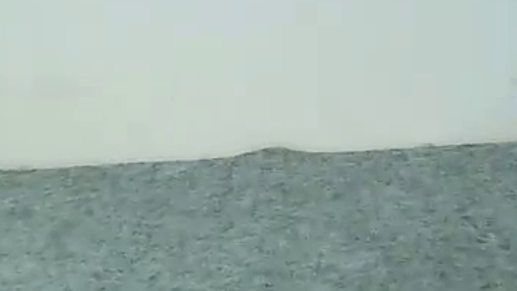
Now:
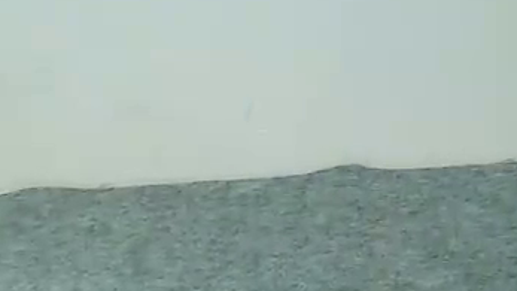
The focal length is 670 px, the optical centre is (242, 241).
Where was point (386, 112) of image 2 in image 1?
[311, 96]
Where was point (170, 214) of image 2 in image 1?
[95, 196]
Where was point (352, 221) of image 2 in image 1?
[277, 204]
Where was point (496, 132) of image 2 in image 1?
[417, 117]
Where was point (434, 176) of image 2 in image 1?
[357, 160]
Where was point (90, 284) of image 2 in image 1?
[9, 268]
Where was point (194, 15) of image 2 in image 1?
out of view
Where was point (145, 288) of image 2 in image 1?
[67, 272]
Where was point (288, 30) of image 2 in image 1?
[213, 10]
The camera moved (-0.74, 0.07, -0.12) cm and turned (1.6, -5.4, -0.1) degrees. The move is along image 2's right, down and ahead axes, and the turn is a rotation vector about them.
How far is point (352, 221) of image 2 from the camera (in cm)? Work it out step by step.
Match in image 1: (277, 204)
Lens distortion: small
With the camera's turn undone = (277, 204) rotated by (-1.6, 5.4, 0.1) degrees = (341, 223)
Parallax in x = 341 - 352 = -11 px
Pixels from centre = 341 - 242 = 99 px
Depth = (focal length * move right - pixels from centre * move ahead) / parallax = (670 * (-0.74) - 99 * (-0.12)) / (-11) = (-495.8 - (-11.88)) / (-11) = -483.92 / (-11) = 44.0 cm
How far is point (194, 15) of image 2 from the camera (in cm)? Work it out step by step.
Match in image 1: out of view, so can't triangulate
Depth ~ 43.9 cm
